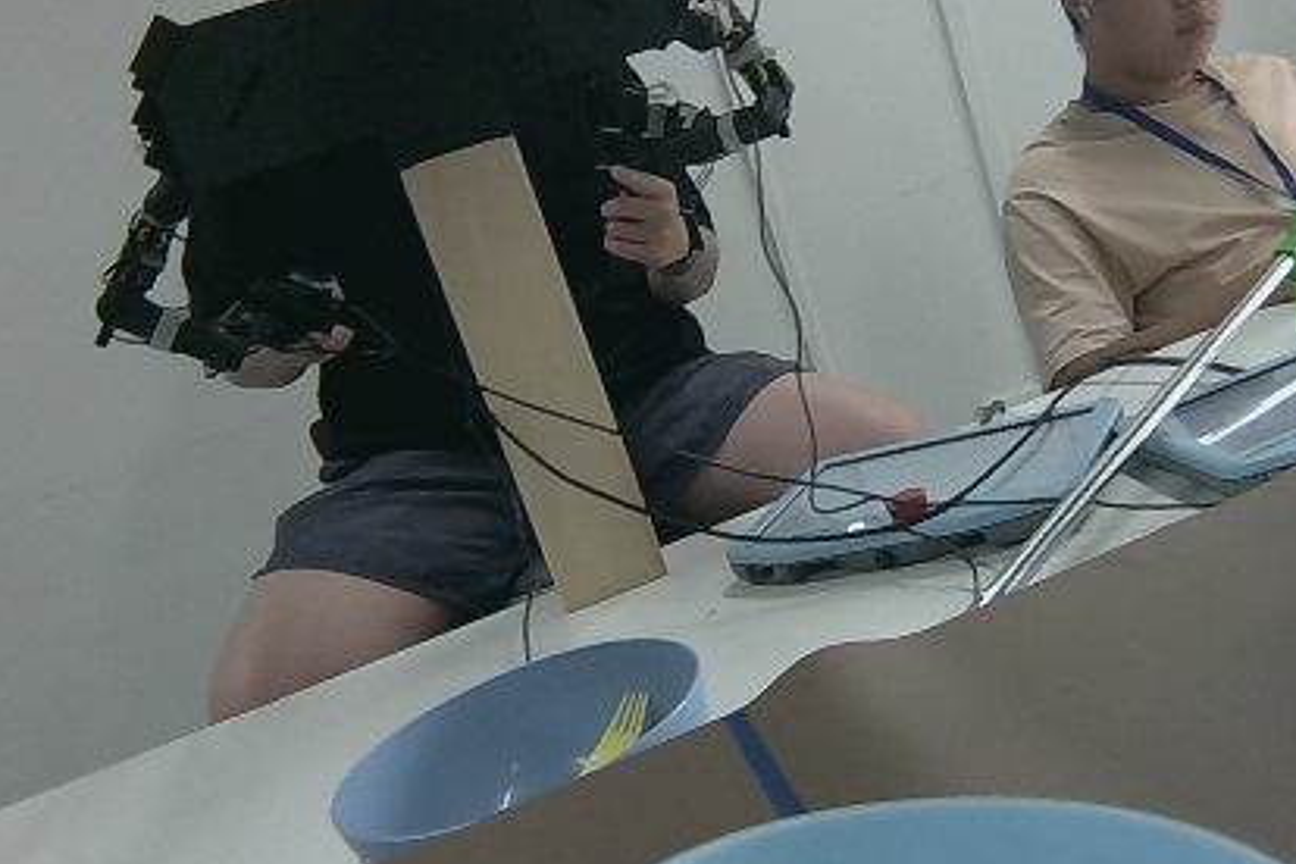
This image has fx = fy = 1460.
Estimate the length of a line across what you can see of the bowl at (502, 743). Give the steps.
True size ~ 19.3 cm
Edges: (333, 814), (696, 659)
Size in the image = sqrt((696 - 333)**2 + (814 - 659)**2) = 395 px
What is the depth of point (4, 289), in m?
2.26
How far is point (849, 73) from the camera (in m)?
2.62
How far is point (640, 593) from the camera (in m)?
1.22
